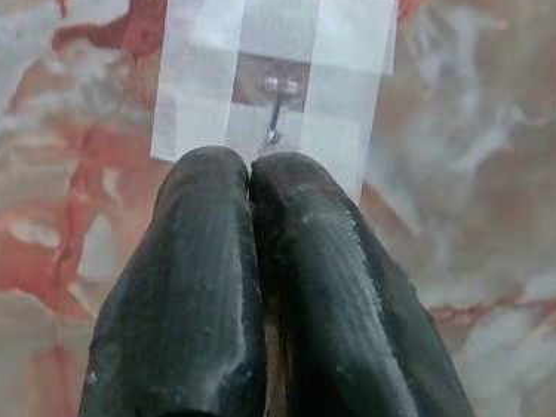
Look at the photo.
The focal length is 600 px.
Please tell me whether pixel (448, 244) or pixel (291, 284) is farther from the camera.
pixel (448, 244)

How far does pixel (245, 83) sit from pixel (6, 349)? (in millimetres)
178 millimeters

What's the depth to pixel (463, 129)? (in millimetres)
294 millimeters

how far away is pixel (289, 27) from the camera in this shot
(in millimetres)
265 millimeters

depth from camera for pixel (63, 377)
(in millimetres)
303 millimeters

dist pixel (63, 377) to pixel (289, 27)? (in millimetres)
208 millimeters

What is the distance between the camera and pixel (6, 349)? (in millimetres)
293 millimeters

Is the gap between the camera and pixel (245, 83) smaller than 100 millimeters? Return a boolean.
false

